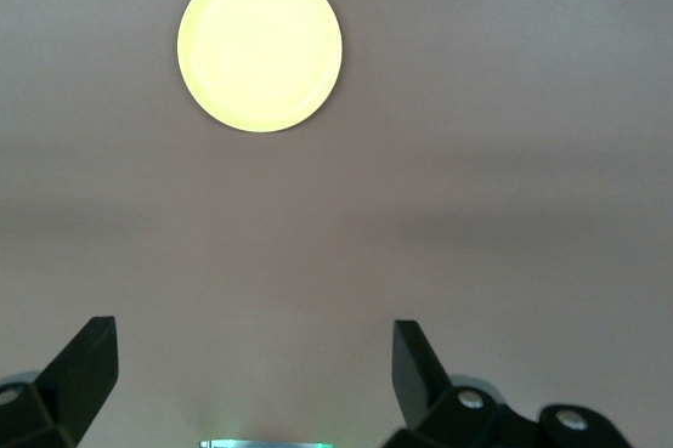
Relative to my gripper, is the yellow plate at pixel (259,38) on the left or the right?
Answer: Left.
The yellow plate relative to the end effector axis, up/down, as seen from the wrist camera?
Answer: Up: 15.6 cm.
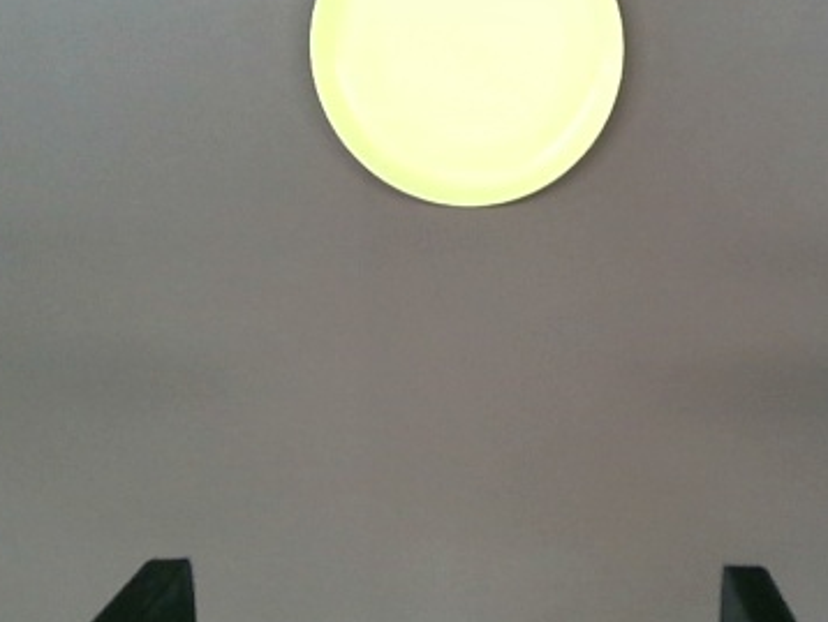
Relative to my gripper, is the yellow plate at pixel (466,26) on the left or the right?
Answer: Left.
The yellow plate relative to the end effector axis, up/down, as seen from the wrist camera?
Answer: Up: 15.7 cm.
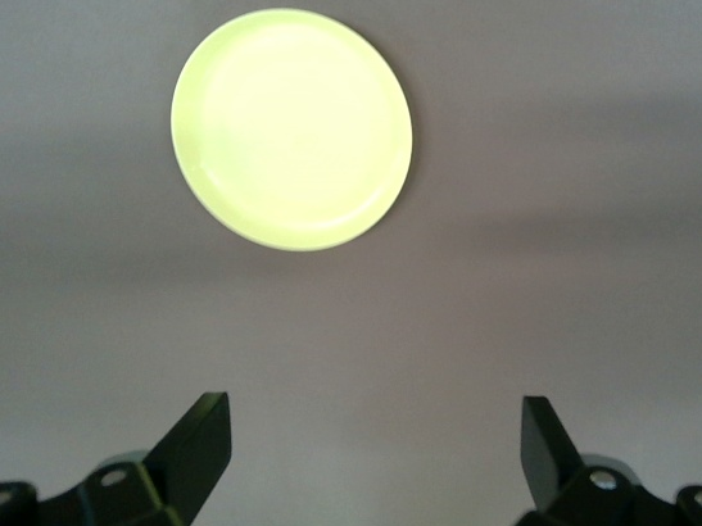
Relative to my gripper, is the yellow plate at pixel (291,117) on the left or the right?
Answer: Left.
The yellow plate relative to the end effector axis, up/down, as seen from the wrist camera?
Answer: Up: 11.9 cm.
